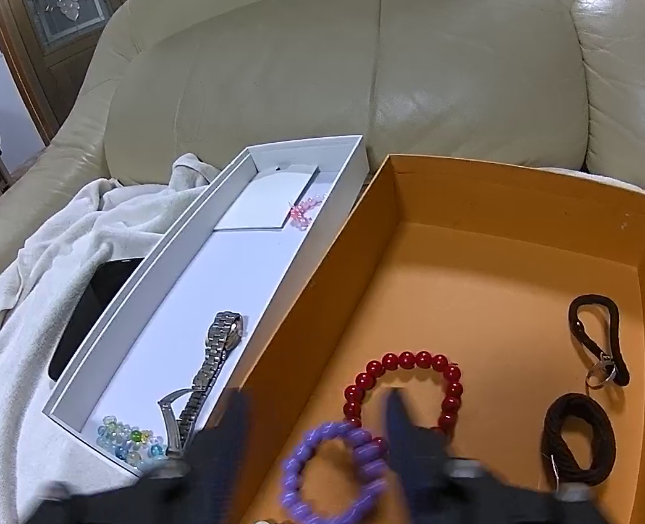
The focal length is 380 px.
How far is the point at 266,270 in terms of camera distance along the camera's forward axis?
0.961 ft

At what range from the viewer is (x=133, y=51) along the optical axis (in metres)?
0.619

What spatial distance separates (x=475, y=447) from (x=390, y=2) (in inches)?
17.87

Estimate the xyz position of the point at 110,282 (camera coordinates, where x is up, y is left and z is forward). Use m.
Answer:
(-0.016, 0.199, 0.318)

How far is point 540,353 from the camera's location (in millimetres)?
183

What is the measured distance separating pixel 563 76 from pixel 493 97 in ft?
0.303

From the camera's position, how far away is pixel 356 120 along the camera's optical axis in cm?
37.4

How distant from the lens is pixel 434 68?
0.343 metres

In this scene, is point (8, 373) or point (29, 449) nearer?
point (29, 449)

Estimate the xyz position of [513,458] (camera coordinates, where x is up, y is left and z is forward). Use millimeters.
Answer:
(-91, -93, 147)

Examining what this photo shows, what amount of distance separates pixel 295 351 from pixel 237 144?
1.061 ft

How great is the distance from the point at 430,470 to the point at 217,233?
31.4 cm

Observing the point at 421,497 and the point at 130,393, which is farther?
the point at 130,393

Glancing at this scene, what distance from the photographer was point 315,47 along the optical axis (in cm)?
39.2

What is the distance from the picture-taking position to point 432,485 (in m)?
0.068

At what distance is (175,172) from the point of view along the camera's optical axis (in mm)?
420

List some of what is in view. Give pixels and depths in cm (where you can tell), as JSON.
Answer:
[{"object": "long white box", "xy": [189, 309], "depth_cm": 28.0}, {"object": "purple bead bracelet", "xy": [334, 476]}, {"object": "metal watch", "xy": [214, 365], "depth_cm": 22.6}, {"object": "pink trinket", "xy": [303, 211]}, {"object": "orange box", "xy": [529, 260], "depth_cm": 23.4}, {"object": "black phone", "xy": [90, 309], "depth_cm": 29.4}]

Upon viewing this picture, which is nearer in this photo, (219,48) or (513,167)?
(513,167)
